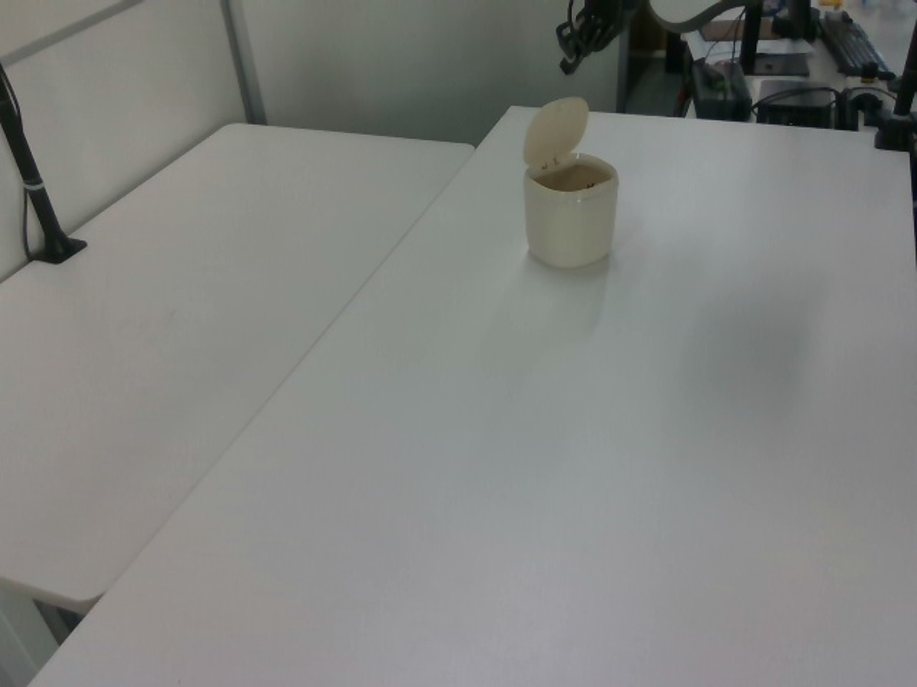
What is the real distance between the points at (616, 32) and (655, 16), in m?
0.24
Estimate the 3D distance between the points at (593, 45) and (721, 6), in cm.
29.5
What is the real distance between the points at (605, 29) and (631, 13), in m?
0.06
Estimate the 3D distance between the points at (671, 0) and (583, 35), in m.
0.23
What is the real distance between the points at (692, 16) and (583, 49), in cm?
26.4
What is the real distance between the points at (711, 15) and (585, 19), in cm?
23.8
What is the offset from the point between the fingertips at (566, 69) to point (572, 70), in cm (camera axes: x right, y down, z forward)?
0.7, 0.6, -1.1
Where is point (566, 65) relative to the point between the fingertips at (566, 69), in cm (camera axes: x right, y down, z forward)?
-0.3, 0.1, -2.4
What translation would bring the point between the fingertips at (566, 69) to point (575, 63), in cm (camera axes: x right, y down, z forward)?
0.9, 0.0, -2.8
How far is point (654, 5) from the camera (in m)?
1.02
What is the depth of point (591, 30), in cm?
121.9
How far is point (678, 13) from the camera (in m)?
1.01
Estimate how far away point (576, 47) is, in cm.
126.8
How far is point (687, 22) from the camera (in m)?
1.01
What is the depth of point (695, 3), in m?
0.99
